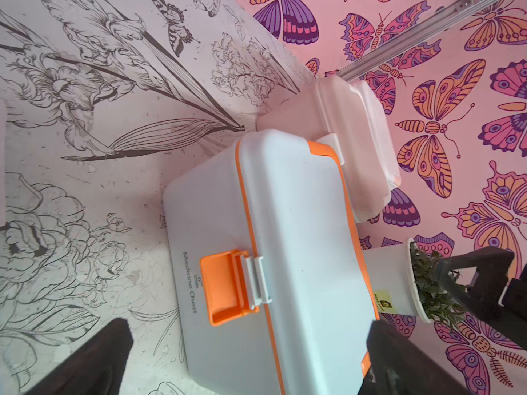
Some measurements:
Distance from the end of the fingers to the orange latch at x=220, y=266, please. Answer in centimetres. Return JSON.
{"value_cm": 8.1}
